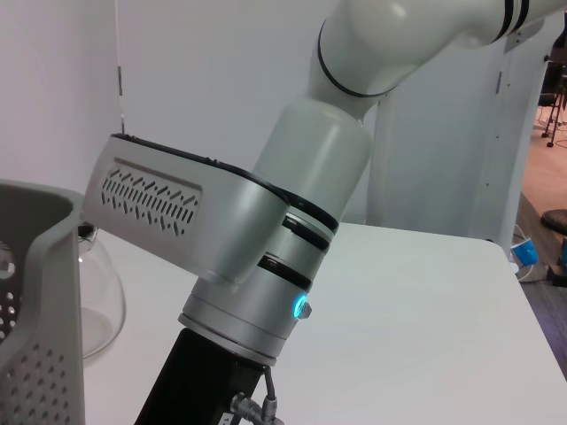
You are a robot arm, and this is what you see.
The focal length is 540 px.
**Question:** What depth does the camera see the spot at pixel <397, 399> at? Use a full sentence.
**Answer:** The camera sees the spot at pixel <397, 399> at a depth of 17.8 in.

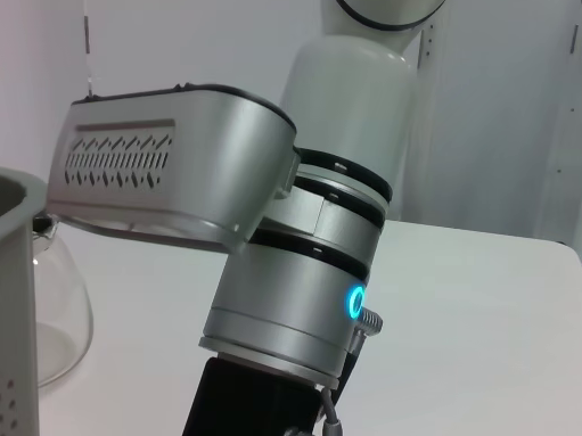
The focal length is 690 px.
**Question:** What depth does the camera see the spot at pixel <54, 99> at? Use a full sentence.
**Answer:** The camera sees the spot at pixel <54, 99> at a depth of 30.0 in.

